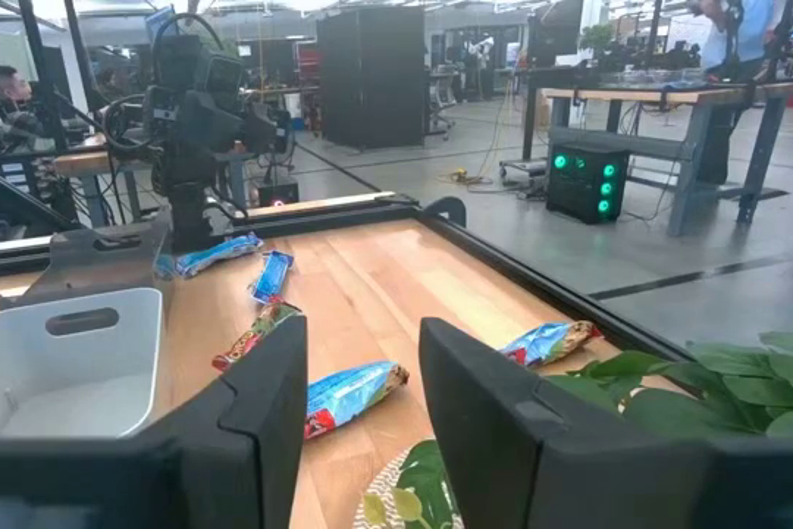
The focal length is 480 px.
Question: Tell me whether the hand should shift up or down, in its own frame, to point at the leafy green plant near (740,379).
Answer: down

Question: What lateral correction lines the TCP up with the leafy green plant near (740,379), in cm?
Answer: 13.3 centimetres right

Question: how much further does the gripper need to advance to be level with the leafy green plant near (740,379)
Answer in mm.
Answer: 45 millimetres

